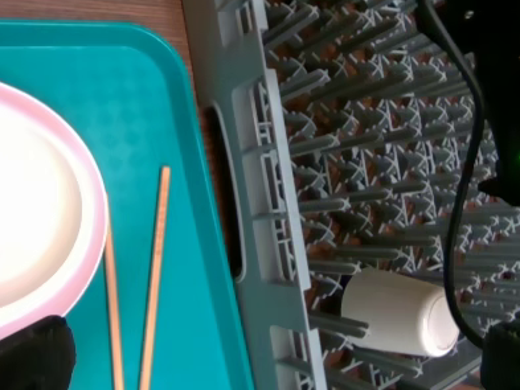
(1) what in-plane offset gets the end effector aligned with the teal plastic tray at (99, 69) in the wrist cam view
(Unit: centimetres) Round it. Use signs: + is right and down.
Solution: (-14, -1)
(2) The small white cup at (390, 300) sideways from the fingers: how far? (Unit: centimetres) Round it. Count right as positive.
Solution: 10
